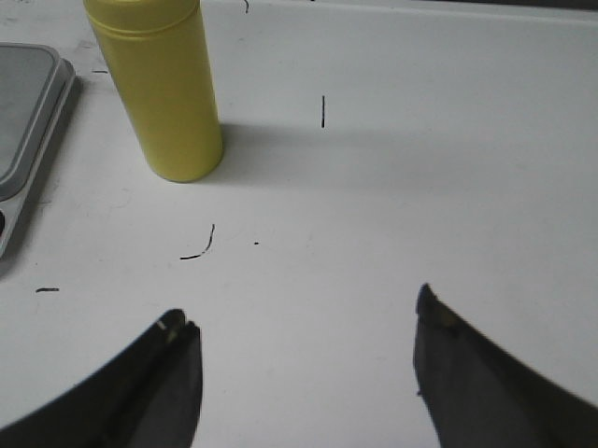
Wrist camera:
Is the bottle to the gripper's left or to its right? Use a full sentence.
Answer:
To line up with the bottle, the gripper must shift left.
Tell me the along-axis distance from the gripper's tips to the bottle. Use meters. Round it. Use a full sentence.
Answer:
The fingertips would draw even with the bottle after a forward move of 0.19 m.
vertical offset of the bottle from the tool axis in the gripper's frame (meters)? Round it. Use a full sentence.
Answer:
To line the gripper up with the bottle in its own frame, it must move 0.05 m up.
